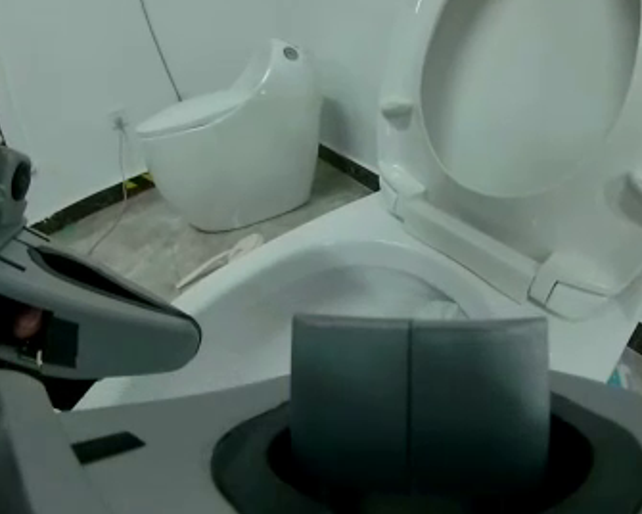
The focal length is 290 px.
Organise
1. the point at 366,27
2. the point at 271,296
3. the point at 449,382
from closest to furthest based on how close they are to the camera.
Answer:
the point at 449,382, the point at 271,296, the point at 366,27

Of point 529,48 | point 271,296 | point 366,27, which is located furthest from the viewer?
point 366,27

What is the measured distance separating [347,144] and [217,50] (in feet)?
3.008

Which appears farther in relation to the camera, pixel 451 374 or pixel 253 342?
pixel 253 342

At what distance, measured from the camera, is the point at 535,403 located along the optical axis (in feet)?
0.170

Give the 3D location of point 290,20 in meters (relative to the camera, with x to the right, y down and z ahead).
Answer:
(-0.247, -1.162, 1.252)

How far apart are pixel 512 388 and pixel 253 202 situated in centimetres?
109.6

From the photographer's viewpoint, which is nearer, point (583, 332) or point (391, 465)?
point (391, 465)

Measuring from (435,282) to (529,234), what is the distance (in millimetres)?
126

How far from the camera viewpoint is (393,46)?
0.975ft

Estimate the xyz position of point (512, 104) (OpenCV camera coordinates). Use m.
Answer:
(0.187, -0.159, 0.226)

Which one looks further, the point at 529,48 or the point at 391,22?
the point at 391,22

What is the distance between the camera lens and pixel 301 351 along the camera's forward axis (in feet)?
0.233

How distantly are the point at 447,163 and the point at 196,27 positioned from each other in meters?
1.661

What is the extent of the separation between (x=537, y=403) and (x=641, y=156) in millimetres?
204

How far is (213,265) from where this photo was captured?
0.996 meters

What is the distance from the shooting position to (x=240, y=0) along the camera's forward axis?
126.1 cm

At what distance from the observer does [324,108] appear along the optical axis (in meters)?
1.286

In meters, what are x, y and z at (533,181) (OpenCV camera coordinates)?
(0.201, -0.072, 0.221)

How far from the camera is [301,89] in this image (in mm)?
884

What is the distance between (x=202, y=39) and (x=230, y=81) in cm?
27.0

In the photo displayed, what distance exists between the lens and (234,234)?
114.4cm

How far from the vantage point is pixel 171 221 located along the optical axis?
1.309 meters
